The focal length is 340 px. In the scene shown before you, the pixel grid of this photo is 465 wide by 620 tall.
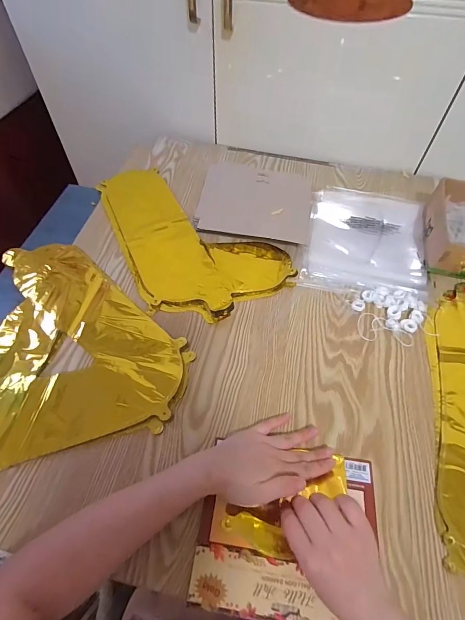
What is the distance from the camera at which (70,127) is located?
976mm

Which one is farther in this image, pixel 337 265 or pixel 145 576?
pixel 337 265

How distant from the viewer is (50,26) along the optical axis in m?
0.829

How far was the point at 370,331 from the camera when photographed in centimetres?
52.4

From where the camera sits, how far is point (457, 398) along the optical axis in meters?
0.468

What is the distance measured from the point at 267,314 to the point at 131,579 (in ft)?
1.199

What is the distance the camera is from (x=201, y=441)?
42.8 cm

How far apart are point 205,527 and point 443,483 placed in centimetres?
28.7

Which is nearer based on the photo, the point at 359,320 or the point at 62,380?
the point at 62,380

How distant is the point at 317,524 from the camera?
0.322m

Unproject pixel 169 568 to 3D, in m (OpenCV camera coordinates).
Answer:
(-0.066, 0.269, 0.352)

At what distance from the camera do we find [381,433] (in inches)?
17.33

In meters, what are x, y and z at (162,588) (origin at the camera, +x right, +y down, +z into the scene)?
(-0.071, 0.281, 0.342)

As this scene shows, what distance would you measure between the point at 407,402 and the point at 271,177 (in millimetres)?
493

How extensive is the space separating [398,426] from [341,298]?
209 mm

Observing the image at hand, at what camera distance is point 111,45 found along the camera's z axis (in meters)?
0.925

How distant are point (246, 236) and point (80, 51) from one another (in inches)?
29.19

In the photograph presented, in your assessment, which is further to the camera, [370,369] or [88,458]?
[370,369]

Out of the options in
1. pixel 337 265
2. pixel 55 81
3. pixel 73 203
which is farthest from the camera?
pixel 55 81

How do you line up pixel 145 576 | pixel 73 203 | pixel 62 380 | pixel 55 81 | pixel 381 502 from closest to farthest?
pixel 145 576 → pixel 381 502 → pixel 62 380 → pixel 73 203 → pixel 55 81

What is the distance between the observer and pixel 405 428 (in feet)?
1.462

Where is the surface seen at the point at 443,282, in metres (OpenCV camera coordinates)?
(0.365, -0.047, 0.584)

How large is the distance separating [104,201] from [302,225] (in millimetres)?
399
